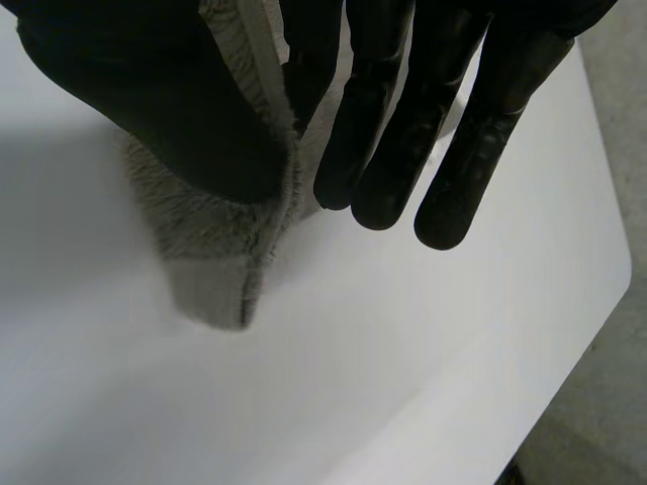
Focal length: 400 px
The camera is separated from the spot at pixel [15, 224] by 15.5 cm.
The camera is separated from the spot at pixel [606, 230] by 58.5 cm.
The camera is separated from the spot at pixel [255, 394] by 21.6 cm.
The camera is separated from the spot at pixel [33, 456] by 15.8 cm.
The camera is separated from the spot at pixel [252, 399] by 21.5 cm.
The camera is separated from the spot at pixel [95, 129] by 17.0 cm.
